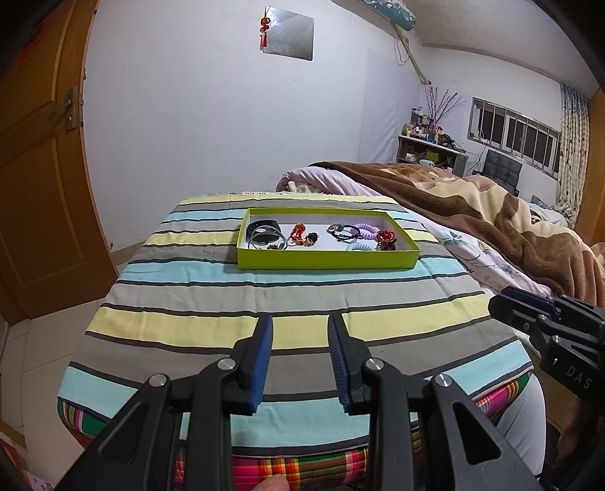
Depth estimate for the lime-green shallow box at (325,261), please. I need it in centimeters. Roughly 32.4 centimeters.
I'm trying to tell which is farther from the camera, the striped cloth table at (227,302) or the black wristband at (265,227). The black wristband.
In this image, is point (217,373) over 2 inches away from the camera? Yep.
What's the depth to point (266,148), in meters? Roughly 1.410 meters.
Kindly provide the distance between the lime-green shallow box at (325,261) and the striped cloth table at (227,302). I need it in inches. Roughly 5.7 inches.
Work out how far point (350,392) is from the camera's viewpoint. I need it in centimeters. Roughly 6.9 centimeters.
